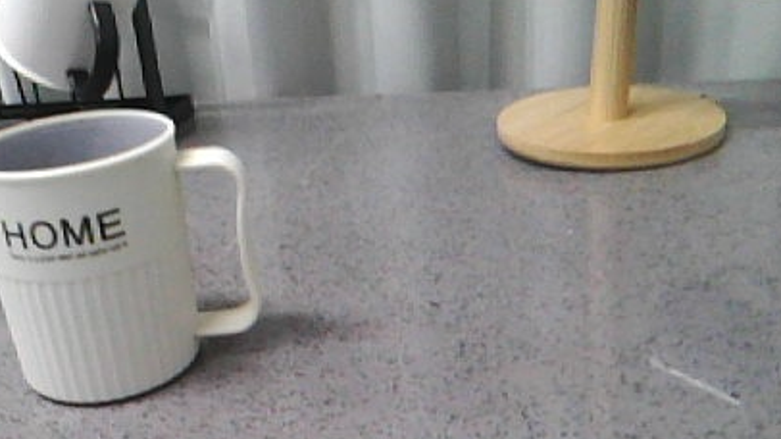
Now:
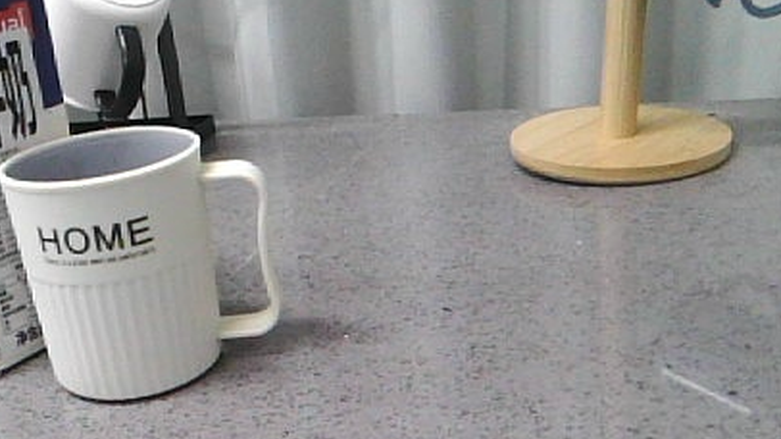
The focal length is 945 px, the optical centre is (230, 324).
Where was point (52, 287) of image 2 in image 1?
[19, 284]
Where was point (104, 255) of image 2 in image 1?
[73, 250]
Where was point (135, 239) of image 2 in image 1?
[106, 233]
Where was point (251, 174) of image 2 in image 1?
[228, 162]
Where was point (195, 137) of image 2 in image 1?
[169, 122]
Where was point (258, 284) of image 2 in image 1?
[238, 276]
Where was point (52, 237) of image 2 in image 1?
[17, 232]
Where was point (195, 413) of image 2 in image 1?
[171, 417]
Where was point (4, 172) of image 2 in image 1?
out of view
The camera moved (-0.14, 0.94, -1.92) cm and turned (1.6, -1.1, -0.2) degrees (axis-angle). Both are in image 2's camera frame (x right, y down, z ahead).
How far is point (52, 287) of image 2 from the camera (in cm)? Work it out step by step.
Match in image 1: (19, 284)
Lens distortion: small
Without the rotation = (19, 284) rotated by (-1.6, 1.1, 0.2) degrees = (38, 310)
Parallax in y = 310 - 287 = 23 px
Pixels from centre = 310 - 324 = -14 px
Depth = (focal length · move down - pixels from centre · move ahead) / parallax = (945 · 0.94 - (-14) · (-1.92)) / 23 = (888.3 - 26.88) / 23 = 861.42 / 23 = 37.5 cm
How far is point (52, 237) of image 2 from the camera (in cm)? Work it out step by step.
Match in image 1: (17, 232)
Lens distortion: small
Without the rotation = (17, 232) rotated by (-1.6, 1.1, 0.2) degrees = (37, 258)
Parallax in y = 258 - 237 = 21 px
Pixels from centre = 258 - 324 = -66 px
Depth = (focal length · move down - pixels from centre · move ahead) / parallax = (945 · 0.94 - (-66) · (-1.92)) / 21 = (888.3 - 126.72) / 21 = 761.58 / 21 = 36.3 cm
